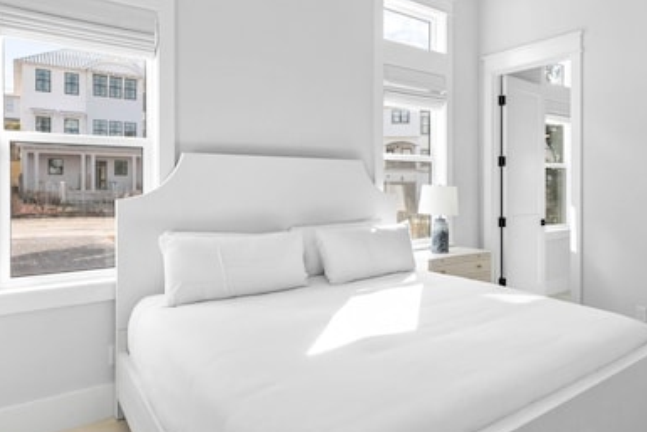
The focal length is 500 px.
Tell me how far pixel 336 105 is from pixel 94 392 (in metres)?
2.24

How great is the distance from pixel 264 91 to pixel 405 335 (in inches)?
77.0

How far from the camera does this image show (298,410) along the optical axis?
1273mm

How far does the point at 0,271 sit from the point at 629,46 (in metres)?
3.98

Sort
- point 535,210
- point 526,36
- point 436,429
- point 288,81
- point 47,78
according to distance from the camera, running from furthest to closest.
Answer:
point 535,210 > point 526,36 > point 288,81 > point 47,78 > point 436,429

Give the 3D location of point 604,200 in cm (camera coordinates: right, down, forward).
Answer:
(206, -11, 341)

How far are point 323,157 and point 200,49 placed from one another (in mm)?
1038

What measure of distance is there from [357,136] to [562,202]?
296 cm

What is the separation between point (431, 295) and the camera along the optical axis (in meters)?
2.44

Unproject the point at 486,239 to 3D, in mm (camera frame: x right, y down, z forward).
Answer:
(1492, 213, 4365)

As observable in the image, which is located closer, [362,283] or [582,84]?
[362,283]

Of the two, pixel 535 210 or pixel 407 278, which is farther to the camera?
pixel 535 210

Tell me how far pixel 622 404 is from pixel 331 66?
269 centimetres

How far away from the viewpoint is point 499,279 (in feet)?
14.4

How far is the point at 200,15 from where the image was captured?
295 centimetres

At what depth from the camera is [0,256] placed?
8.61ft

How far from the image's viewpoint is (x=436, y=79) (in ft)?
13.2

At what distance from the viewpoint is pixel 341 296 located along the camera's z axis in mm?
2472

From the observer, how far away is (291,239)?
2.81m

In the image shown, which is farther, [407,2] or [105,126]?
[407,2]

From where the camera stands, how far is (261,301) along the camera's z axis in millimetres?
2416

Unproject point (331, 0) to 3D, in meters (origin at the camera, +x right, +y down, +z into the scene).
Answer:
(0.07, -1.51, 3.44)

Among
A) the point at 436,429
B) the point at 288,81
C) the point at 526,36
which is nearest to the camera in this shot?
the point at 436,429
